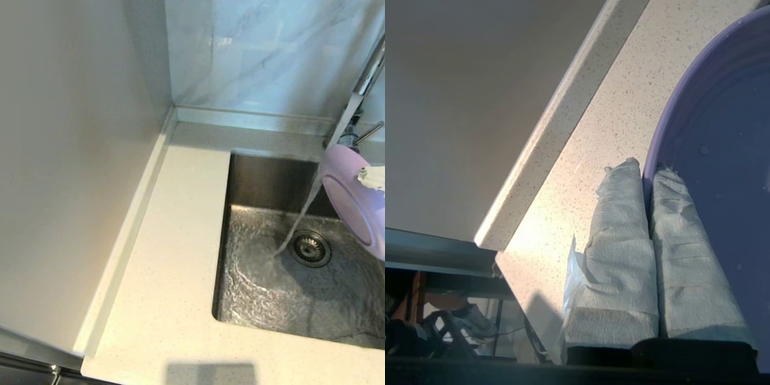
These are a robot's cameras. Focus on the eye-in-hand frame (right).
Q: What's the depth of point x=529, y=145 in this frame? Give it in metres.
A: 0.455 metres
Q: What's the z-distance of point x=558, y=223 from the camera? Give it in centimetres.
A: 43.6 centimetres
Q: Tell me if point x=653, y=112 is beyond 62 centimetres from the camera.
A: No
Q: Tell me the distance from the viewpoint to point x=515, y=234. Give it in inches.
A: 19.2 inches
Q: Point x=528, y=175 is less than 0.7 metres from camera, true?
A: Yes
